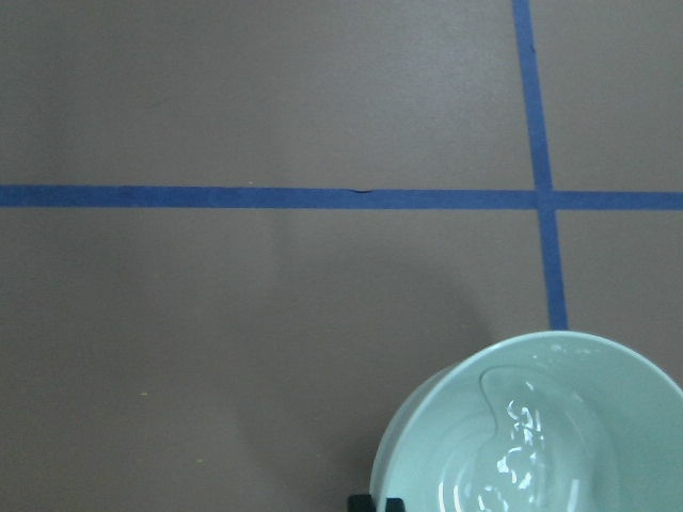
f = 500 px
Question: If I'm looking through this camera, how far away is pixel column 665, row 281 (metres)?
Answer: 0.257

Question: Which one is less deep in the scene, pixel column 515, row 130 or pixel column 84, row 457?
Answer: pixel column 84, row 457

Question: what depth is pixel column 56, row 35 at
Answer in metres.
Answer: 0.230

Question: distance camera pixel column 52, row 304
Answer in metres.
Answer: 0.215

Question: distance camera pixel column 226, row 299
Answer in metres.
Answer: 0.226

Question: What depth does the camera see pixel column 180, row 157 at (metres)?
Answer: 0.231

